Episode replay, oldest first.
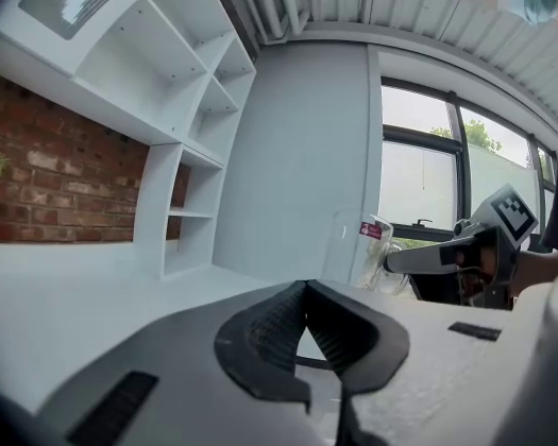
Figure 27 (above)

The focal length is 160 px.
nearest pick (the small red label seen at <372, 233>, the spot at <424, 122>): the small red label seen at <372, 233>
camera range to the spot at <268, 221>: 1036 millimetres
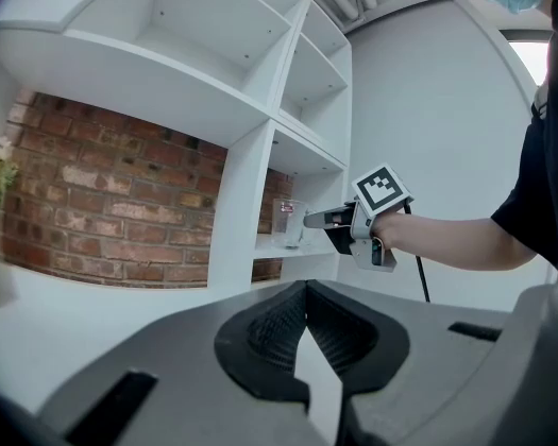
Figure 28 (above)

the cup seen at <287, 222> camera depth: 321 millimetres
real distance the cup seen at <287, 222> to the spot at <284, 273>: 333 millimetres
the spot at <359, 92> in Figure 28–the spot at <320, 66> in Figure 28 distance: 558 millimetres
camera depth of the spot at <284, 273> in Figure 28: 595 millimetres
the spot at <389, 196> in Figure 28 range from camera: 188 millimetres
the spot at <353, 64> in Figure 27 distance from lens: 851 millimetres
